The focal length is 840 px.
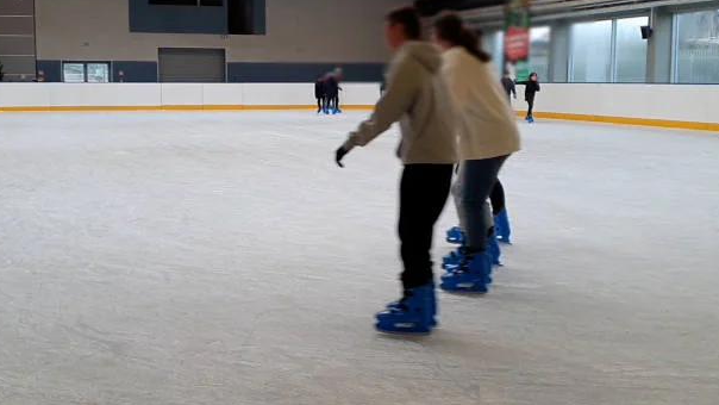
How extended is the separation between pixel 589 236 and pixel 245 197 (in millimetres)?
3385

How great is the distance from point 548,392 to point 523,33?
2686 centimetres

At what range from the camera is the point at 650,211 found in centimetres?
766

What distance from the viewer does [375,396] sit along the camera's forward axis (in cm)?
318

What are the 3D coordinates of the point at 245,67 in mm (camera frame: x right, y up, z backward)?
(-4617, 5492, -33769)

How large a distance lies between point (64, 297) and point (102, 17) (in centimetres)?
2904

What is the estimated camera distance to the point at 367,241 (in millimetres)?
6207

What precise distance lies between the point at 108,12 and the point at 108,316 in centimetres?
2956

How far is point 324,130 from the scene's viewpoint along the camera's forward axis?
1878 centimetres

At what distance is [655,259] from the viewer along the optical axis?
572 cm

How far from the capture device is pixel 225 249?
5.81 m

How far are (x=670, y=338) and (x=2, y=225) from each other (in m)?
5.00

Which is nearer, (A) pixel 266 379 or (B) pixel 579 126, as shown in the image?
(A) pixel 266 379

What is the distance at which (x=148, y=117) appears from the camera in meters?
23.7

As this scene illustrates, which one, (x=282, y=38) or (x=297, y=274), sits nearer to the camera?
(x=297, y=274)

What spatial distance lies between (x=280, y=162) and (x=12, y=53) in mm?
22468

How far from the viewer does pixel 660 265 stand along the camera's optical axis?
555cm

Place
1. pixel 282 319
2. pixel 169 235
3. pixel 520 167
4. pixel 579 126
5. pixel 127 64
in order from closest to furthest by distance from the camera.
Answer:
pixel 282 319 → pixel 169 235 → pixel 520 167 → pixel 579 126 → pixel 127 64

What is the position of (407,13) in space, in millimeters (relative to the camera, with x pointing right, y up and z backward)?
(214, 843, -3758)

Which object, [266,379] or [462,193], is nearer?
[266,379]

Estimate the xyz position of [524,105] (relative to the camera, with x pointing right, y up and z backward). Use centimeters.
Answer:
(500, 297, -2612)

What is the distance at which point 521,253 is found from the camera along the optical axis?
5.89 meters

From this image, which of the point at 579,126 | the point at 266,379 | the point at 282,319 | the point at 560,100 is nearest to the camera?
the point at 266,379
